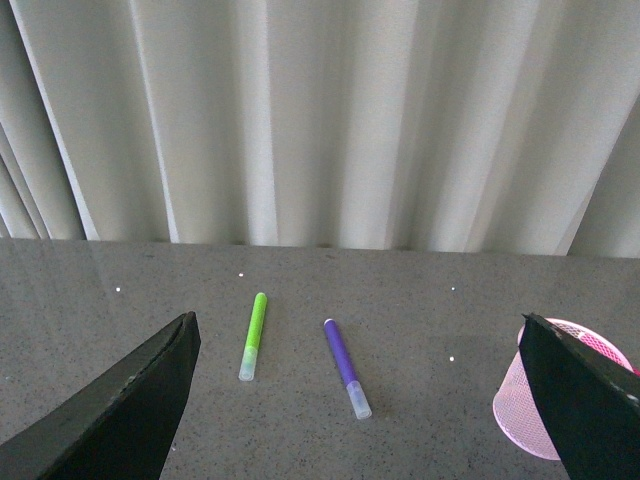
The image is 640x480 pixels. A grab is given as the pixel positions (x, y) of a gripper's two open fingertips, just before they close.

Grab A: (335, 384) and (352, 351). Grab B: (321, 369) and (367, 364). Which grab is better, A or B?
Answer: B

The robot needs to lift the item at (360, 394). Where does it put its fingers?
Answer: [[327, 367], [360, 361]]

